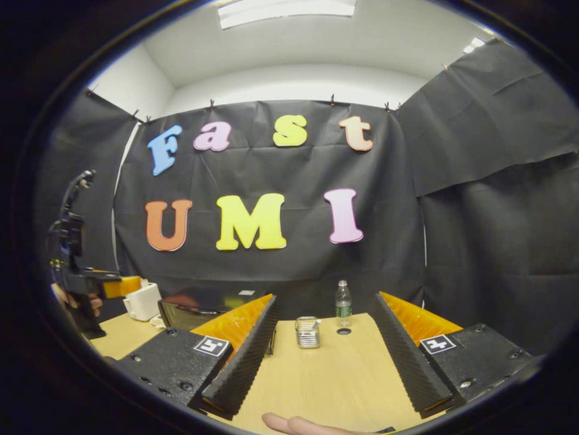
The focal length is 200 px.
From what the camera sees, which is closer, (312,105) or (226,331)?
(226,331)

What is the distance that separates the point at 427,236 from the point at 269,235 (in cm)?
85.7

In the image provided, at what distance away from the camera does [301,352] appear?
19.17 inches

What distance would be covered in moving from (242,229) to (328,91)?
1358mm

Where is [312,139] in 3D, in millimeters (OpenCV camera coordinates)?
(126, -546, 1099)

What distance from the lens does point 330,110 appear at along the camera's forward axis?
45.70 inches

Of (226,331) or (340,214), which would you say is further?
(340,214)

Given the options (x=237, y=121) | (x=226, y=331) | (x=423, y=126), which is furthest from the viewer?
(x=237, y=121)

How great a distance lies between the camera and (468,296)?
50.6 centimetres

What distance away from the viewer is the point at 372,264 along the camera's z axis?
35.54 inches

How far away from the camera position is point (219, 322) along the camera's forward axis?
9.9 cm

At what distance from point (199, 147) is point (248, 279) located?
36.10 inches

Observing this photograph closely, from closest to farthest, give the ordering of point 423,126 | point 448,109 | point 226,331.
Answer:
point 226,331 < point 448,109 < point 423,126

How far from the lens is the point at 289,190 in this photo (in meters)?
1.028

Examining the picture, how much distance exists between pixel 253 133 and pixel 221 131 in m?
0.212

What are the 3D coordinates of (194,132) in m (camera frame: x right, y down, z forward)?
(-0.664, -0.637, 1.067)

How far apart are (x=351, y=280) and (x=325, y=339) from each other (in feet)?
1.326

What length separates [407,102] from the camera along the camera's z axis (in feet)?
3.052

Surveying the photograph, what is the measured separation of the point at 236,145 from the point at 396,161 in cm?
99.8

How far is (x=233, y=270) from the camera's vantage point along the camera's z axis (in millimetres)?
914

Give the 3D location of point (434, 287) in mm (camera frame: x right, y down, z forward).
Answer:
(756, 429, 754)

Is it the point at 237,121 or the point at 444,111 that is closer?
the point at 444,111

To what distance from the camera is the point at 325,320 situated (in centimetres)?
74.9
